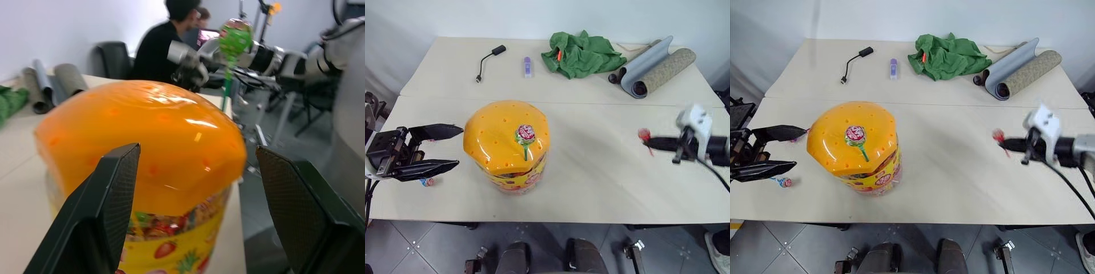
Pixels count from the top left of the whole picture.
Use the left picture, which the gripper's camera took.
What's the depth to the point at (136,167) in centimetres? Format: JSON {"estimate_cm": 10.0}
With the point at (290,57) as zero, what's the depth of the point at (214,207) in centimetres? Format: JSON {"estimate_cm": -31.9}
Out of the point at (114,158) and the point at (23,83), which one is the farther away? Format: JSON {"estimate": "point at (23,83)"}
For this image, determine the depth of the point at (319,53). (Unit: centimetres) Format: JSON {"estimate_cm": 41.6}
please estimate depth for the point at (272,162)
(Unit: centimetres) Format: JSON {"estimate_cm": 9.1}
